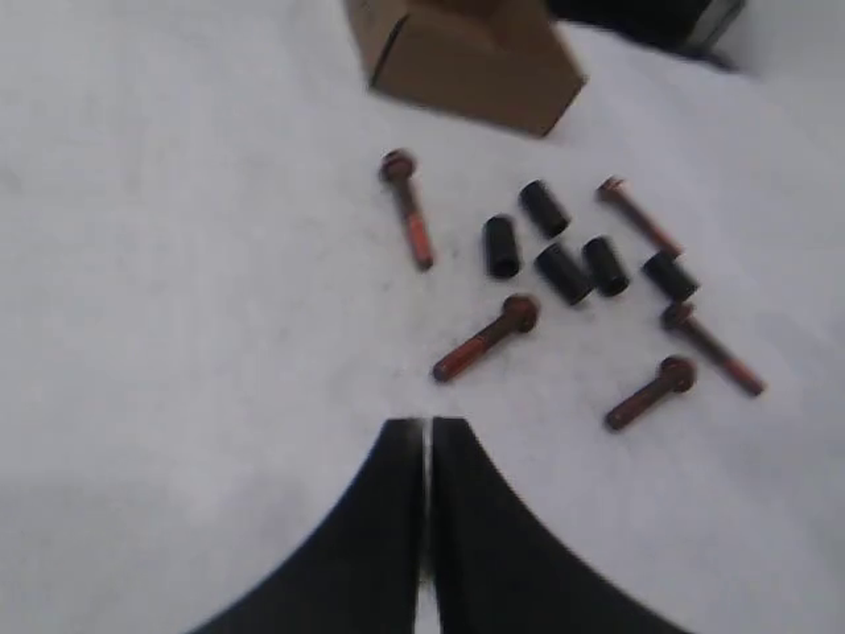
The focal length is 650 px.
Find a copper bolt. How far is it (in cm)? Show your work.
Position in the image: (679, 320)
Edge pixels: (668, 307), (757, 395)
Span in the image = √((757 − 668)² + (395 − 307)²) = 125 px
Physical span ≈ 7.2 cm
Depth = focal length × physical span / span in the image = 650 × 7.2 / 125 = 37.4 cm
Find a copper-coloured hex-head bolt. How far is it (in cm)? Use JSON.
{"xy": [520, 311], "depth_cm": 31.7}
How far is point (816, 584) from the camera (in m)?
0.308
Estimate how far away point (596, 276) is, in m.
0.388
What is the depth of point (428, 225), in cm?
35.3
